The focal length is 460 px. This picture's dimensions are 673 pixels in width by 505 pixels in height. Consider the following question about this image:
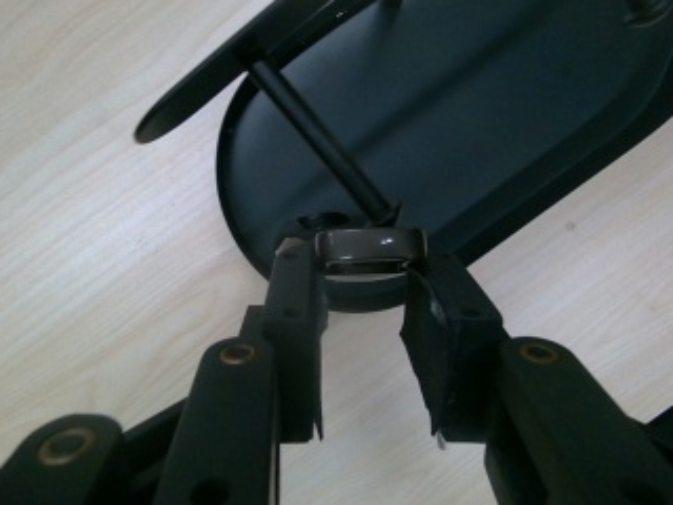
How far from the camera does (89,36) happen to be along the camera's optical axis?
0.237 m

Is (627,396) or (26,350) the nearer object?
(26,350)

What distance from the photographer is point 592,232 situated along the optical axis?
0.291m

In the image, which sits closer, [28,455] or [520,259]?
[28,455]

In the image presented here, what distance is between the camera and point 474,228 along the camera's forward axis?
0.279 meters

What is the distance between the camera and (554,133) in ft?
0.905

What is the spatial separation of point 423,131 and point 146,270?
0.589 ft

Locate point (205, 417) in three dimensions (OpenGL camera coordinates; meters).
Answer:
(-0.017, -0.021, -0.057)

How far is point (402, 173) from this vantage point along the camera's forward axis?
269 millimetres

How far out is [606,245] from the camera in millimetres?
293

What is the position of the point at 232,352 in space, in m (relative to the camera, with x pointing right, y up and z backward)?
(-0.017, -0.016, -0.072)

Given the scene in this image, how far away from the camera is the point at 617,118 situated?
10.92 inches

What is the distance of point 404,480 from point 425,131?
0.226m

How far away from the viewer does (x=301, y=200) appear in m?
0.264

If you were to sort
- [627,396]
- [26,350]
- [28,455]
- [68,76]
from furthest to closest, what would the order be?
[627,396] > [26,350] > [68,76] > [28,455]

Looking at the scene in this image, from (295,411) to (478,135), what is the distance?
23.3cm

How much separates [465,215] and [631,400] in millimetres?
178
